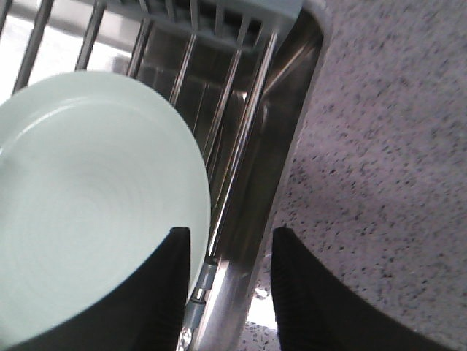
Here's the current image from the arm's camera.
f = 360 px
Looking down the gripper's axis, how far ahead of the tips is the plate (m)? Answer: Roughly 0.113 m.
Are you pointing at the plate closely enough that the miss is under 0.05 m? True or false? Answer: false
